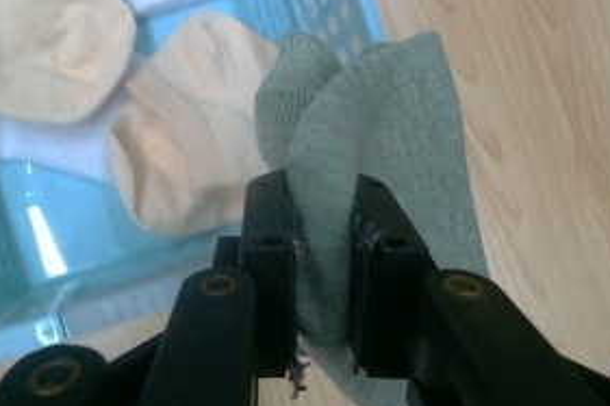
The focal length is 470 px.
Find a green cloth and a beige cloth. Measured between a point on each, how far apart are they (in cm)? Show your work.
Green cloth: pixel (339, 116), depth ≈ 8.8 cm
Beige cloth: pixel (187, 161), depth ≈ 23.2 cm
Difference in the image plane ≈ 5.2 cm
Depth difference = 23.2 - 8.8 = 14.4 cm
Straight-line distance = sqrt(difference in the image plane^2 + depth difference^2) = sqrt(5.2^2 + 14.4^2) = 15.3 cm
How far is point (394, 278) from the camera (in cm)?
7.3
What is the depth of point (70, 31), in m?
0.232
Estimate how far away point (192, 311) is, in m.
0.063
